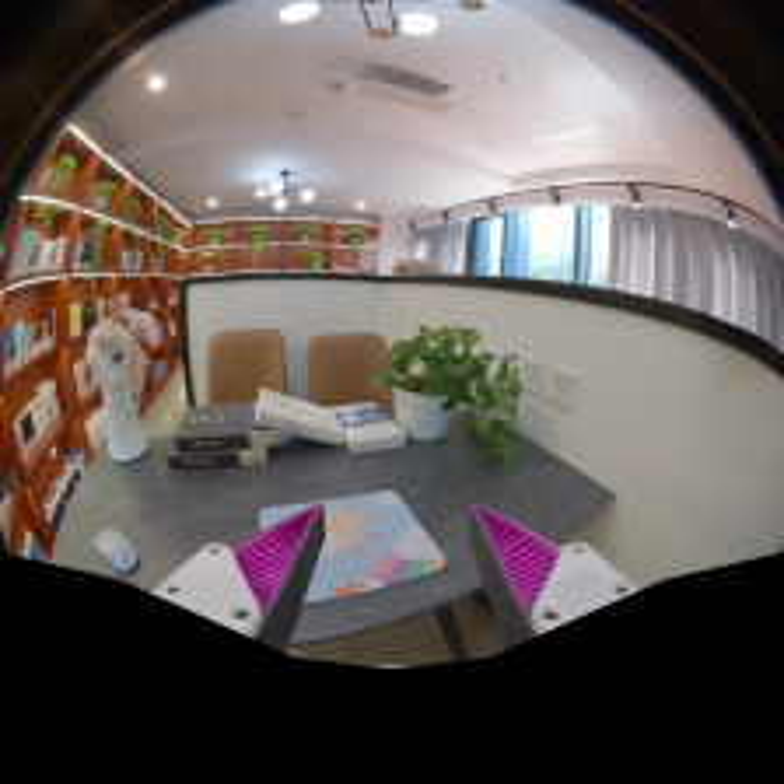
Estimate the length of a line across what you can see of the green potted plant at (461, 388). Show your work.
Actual size ≈ 31.4 cm
Edges: (386, 371), (515, 401)
Size in pixels = sqrt((515 - 386)^2 + (401 - 371)^2) = 132 px
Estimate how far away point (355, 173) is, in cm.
246.6
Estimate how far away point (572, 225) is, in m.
2.170
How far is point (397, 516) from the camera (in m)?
0.494
